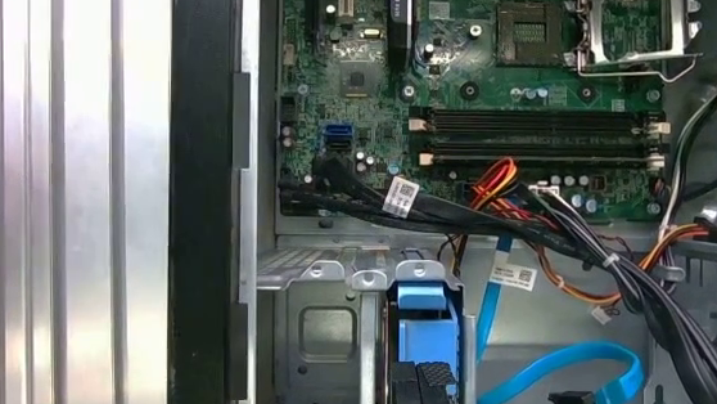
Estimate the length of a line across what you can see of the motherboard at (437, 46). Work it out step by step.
Real size ≈ 24.1 cm
Edge pixels: (281, 45), (659, 49)
Size in the image = sqrt((659 - 281)^2 + (49 - 45)^2) = 378 px
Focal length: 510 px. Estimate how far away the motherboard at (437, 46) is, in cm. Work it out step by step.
Distance from the camera = focal length * real size / size in the image = 510 * 24.1 / 378 = 32.5 cm
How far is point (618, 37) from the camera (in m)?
0.325
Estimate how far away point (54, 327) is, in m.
0.335
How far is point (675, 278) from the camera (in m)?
0.292
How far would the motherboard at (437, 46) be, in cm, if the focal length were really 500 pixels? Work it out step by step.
Distance from the camera = focal length * real size / size in the image = 500 * 24.1 / 378 = 31.9 cm
